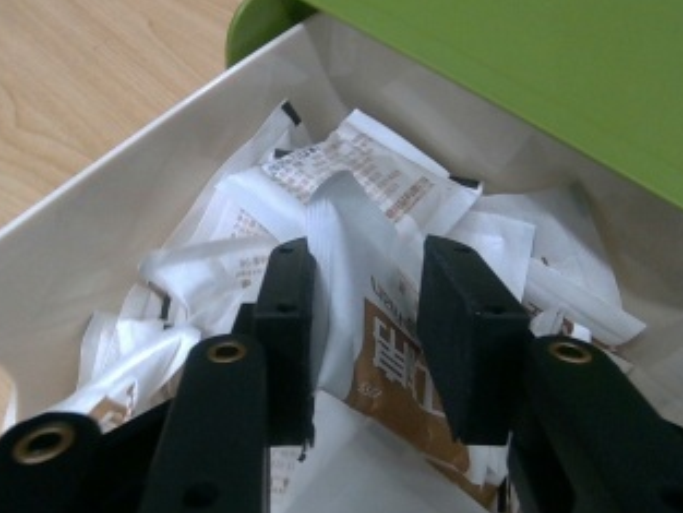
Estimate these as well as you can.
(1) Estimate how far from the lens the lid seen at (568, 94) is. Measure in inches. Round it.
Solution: Its depth is about 4 in.
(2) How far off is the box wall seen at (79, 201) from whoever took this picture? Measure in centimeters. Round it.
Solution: The camera is 11 cm from the box wall seen at (79, 201).
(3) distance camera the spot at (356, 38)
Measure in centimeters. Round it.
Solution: Approximately 13 cm.
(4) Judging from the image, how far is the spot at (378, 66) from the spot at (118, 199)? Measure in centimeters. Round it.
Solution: It's about 8 cm.
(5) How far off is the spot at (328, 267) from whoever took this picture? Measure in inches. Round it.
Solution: Maybe 4 in.
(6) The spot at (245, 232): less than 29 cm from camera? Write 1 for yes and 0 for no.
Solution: 1
